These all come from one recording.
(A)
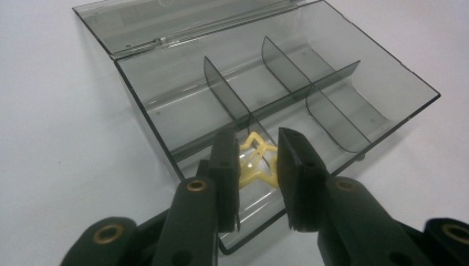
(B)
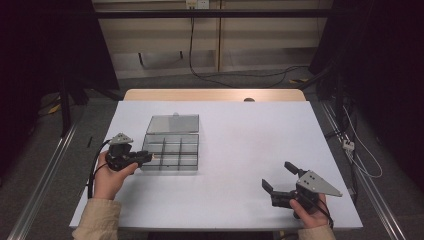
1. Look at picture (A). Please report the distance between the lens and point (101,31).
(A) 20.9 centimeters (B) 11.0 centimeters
(A) 20.9 centimeters
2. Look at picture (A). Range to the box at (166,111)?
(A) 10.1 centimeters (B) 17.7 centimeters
(B) 17.7 centimeters
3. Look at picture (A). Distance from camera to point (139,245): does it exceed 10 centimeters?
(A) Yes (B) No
(B) No
